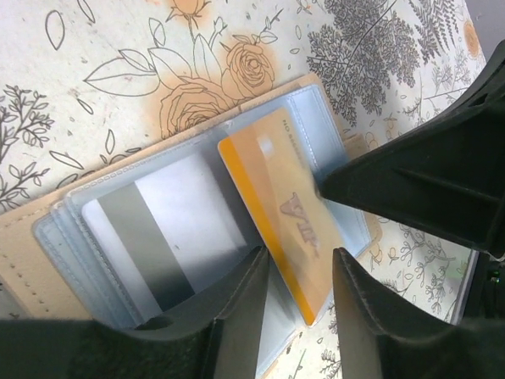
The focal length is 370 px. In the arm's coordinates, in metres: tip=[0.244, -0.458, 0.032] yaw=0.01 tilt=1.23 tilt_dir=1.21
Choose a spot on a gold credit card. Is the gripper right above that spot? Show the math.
Gold credit card: pixel (263, 156)
Where the gripper would land: (285, 254)
Error right in the image ≈ -0.016 m
Error up in the image ≈ 0.039 m
Image right, in the arm's axes = (cos(yaw), sin(yaw)) = (cos(0.01), sin(0.01)) = (1.000, 0.010)
Image up, in the arm's axes = (-sin(yaw), cos(yaw)) = (-0.010, 1.000)
Move = error right × image right + error up × image up = -0.016 × (1.000, 0.010) + 0.039 × (-0.010, 1.000) = (-0.016, 0.039) m
Goal = tip + move = (0.244, -0.458) + (-0.016, 0.039) = (0.228, -0.419) m
Distance to move = √((-0.016)² + 0.039²) = 0.042 m
Lined up (within 0.02 m)? 0.042 ≥ 0.02, so no
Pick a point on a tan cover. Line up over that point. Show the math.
Tan cover: pixel (11, 252)
Where the gripper would land: (285, 254)
Error right in the image ≈ -0.091 m
Error up in the image ≈ -0.004 m
Image right, in the arm's axes = (cos(yaw), sin(yaw)) = (cos(0.01), sin(0.01)) = (1.000, 0.010)
Image up, in the arm's axes = (-sin(yaw), cos(yaw)) = (-0.010, 1.000)
Move = error right × image right + error up × image up = -0.091 × (1.000, 0.010) + (-0.004) × (-0.010, 1.000) = (-0.091, -0.005) m
Goal = tip + move = (0.244, -0.458) + (-0.091, -0.005) = (0.153, -0.463) m
Distance to move = √((-0.091)² + (-0.005)²) = 0.091 m
Lined up already (within 0.02 m)? 0.091 ≥ 0.02, so no
